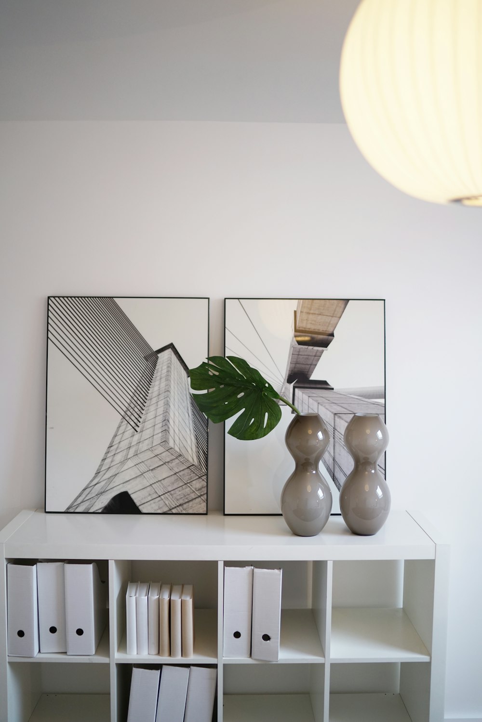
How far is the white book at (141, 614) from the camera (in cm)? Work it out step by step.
Endpoints: (142, 583), (141, 655)
Real size: about 23.6 cm
Apparent size = sqrt((142 - 141)^2 + (655 - 583)^2) = 72 px
Focal length: about 550 px
Distance = focal length * real size / apparent size = 550 * 23.6 / 72 = 180.3 cm
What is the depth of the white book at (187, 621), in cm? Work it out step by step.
Endpoints: (187, 585), (187, 658)
Real size: about 23.6 cm
Apparent size = 658 - 585 = 73 px
Distance = focal length * real size / apparent size = 550 * 23.6 / 73 = 177.8 cm
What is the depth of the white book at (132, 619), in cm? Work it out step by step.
Endpoints: (132, 582), (130, 655)
Real size: about 23.5 cm
Apparent size = sqrt((132 - 130)^2 + (655 - 582)^2) = 73 px
Distance = focal length * real size / apparent size = 550 * 23.5 / 73 = 177.1 cm
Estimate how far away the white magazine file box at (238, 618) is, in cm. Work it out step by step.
Endpoints: (238, 567), (236, 658)
Real size: about 29.4 cm
Apparent size = sqrt((238 - 236)^2 + (658 - 567)^2) = 91 px
Distance = focal length * real size / apparent size = 550 * 29.4 / 91 = 177.7 cm
